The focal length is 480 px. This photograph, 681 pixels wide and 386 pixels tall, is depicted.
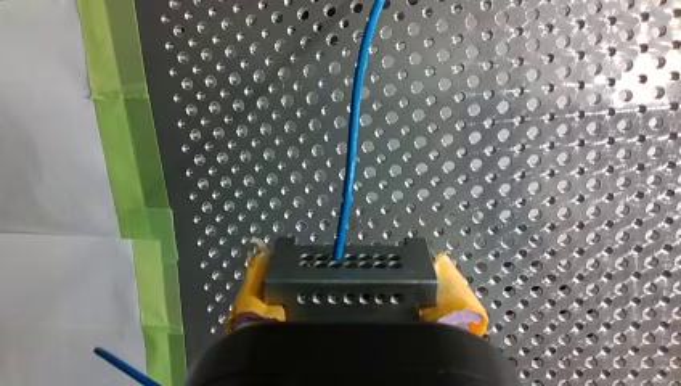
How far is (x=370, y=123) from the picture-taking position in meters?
0.37

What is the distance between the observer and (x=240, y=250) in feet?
1.35

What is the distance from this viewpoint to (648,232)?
0.35 m

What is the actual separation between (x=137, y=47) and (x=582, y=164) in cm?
35.0

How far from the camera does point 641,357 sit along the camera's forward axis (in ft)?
1.22

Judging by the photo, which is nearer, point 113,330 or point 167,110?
point 167,110

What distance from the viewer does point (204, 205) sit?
1.335 feet

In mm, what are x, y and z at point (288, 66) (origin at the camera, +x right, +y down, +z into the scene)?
(-41, -106, 369)

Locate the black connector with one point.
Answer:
[349, 269]

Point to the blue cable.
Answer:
(354, 137)

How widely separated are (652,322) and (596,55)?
0.20 metres

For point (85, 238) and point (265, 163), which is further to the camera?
point (85, 238)

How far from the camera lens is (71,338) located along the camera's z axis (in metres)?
0.47

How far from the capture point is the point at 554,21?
33.2 centimetres

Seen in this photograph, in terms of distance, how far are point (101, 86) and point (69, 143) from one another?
60mm

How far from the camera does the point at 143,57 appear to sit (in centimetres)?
38.6

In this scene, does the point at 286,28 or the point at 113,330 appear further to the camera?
the point at 113,330

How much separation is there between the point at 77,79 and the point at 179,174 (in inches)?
4.46

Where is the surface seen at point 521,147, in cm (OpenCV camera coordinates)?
(13.1, -4.4, 35.5)
